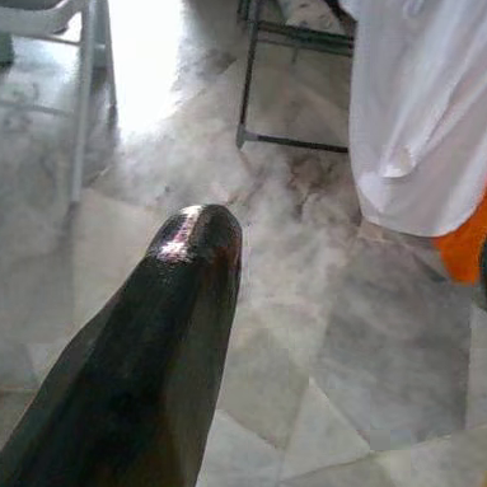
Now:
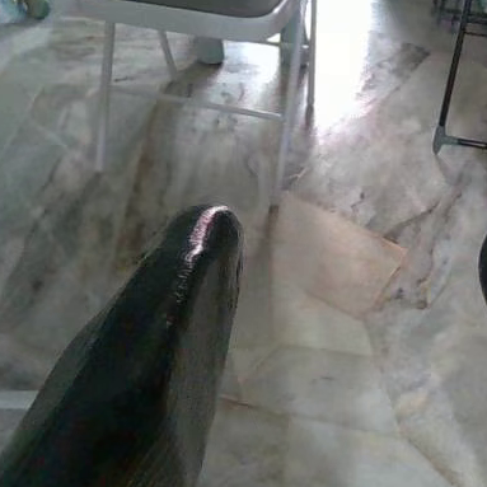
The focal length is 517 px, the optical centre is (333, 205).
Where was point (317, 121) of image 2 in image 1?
[120, 121]
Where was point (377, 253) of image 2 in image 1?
hidden
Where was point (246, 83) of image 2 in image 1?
[41, 82]
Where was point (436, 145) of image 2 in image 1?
[239, 142]
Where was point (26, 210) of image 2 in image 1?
out of view
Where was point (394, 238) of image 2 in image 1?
hidden
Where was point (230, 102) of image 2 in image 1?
[23, 101]
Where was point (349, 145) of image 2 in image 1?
[154, 143]
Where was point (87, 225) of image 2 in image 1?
out of view
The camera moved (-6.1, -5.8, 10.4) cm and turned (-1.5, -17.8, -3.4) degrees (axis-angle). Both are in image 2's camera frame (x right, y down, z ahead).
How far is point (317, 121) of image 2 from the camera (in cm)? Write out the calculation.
In image 1: (120, 121)
Lens distortion: small
Without the rotation = (120, 121) rotated by (1.5, 17.8, 3.4) degrees = (296, 106)
Shift in x = 296 − 317 = -21 px
Pixels from centre = 296 − 333 = -37 px
Depth = (focal length × move right − pixels from centre × move ahead) ÷ shift = (517 × (-6.1) − (-37) × 10.4) ÷ (-21) = (-3153.7 − (-384.8)) ÷ (-21) = -2768.9 ÷ (-21) = 131.9 cm
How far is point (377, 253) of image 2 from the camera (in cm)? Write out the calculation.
In image 1: hidden, so can't triangulate
Depth by eye ≈ 102.3 cm
